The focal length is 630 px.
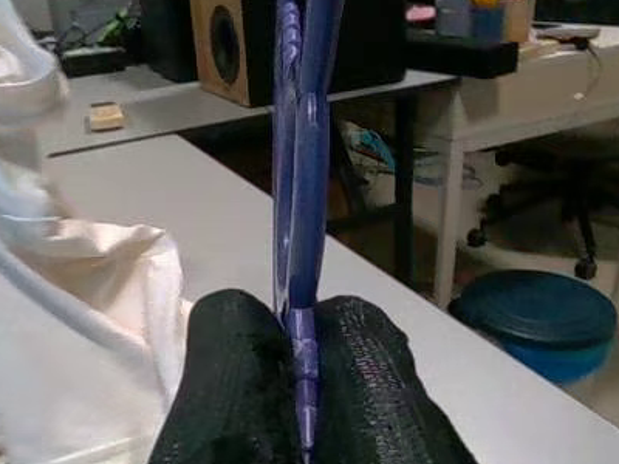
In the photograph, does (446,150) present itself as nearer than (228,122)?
No

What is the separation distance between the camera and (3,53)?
8.91 inches

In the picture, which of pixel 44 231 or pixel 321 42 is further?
pixel 44 231

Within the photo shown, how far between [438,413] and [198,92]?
101.1 centimetres

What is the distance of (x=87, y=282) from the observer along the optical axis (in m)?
0.268

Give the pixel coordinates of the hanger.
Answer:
(297, 126)

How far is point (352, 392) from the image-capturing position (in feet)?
0.230

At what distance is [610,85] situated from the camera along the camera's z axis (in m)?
1.155

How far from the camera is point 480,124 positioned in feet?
3.493

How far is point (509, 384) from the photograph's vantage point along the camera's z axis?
13.27 inches

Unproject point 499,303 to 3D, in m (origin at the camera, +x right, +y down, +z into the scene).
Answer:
(0.317, 0.123, 1.101)

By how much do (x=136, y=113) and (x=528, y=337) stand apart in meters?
0.697

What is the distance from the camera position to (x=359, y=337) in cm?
7.9

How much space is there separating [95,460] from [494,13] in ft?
3.287

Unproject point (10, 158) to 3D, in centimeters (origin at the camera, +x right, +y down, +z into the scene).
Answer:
(-11.2, -2.8, 22.6)

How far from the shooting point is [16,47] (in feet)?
0.753

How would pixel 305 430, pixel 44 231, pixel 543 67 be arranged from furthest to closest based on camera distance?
pixel 543 67 > pixel 44 231 > pixel 305 430

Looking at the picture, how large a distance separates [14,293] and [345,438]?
211 mm

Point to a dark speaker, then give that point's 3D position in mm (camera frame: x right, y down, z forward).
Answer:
(226, 2), at (-121, -329, 911)
